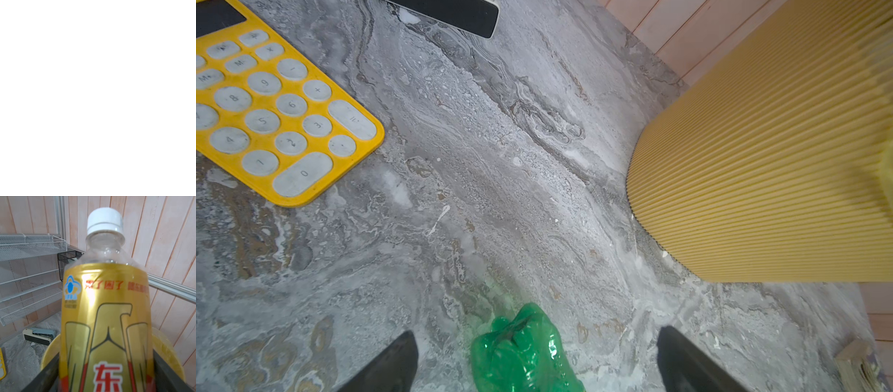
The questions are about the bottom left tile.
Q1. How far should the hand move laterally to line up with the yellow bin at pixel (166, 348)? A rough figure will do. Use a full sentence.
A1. Laterally, the yellow bin at pixel (166, 348) lies away from the gripper tips by 0.14m to the right.

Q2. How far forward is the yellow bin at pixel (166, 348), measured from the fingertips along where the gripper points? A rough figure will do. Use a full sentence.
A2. Moving straight along its axis, the tool tip reaches the level of the yellow bin at pixel (166, 348) after 0.11m.

